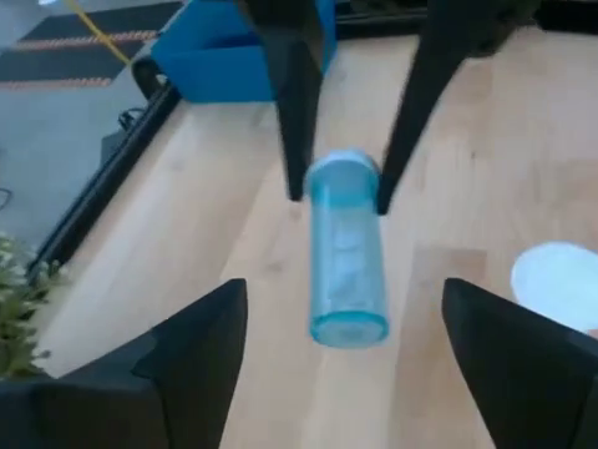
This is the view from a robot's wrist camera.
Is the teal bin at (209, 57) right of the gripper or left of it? Should be left.
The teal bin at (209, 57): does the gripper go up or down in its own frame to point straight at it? It's up.
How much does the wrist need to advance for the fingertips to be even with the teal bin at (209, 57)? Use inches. Something like 13.7 inches.
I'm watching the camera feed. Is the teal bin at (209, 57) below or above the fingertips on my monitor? The teal bin at (209, 57) appears above the fingertips in the photo.
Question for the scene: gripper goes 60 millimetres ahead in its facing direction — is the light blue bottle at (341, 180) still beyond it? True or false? false
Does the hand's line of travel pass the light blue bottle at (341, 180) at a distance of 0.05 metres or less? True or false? true
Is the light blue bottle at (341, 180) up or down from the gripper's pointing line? It's up.
